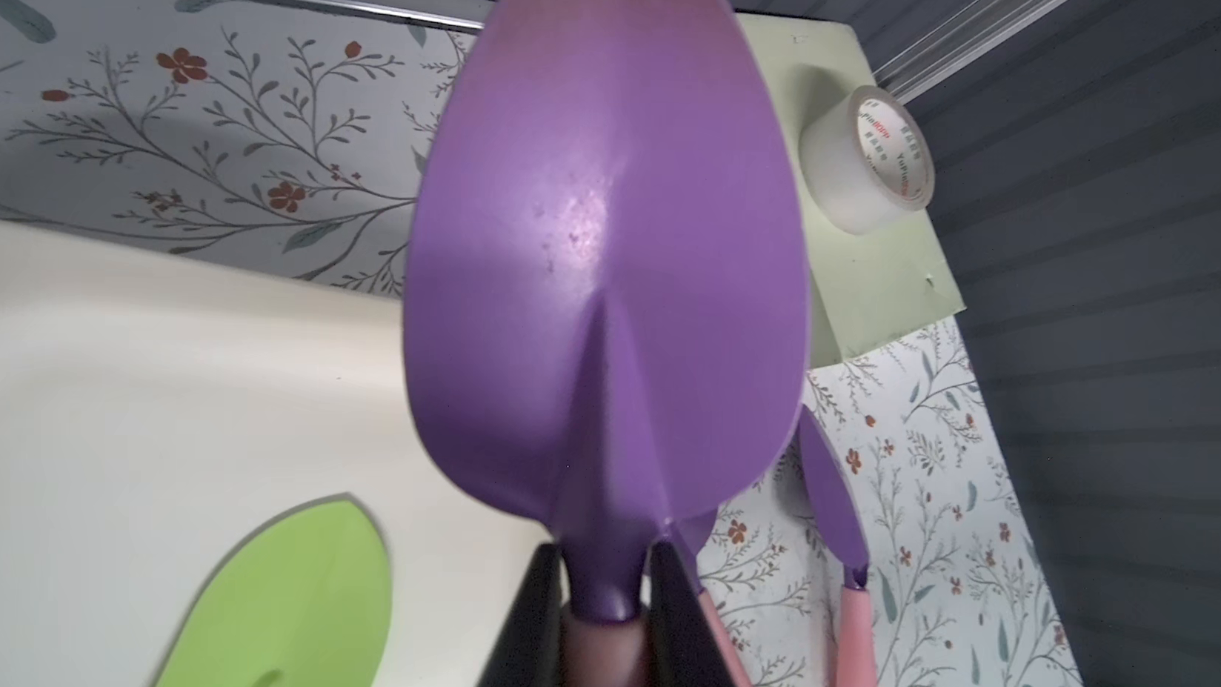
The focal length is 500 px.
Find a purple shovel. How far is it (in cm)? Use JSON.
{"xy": [607, 227], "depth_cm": 7.7}
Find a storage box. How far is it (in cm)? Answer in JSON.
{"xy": [122, 398], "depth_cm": 20.2}
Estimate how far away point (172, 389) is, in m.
0.210
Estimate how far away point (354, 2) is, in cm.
30.9
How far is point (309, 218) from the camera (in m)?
0.255
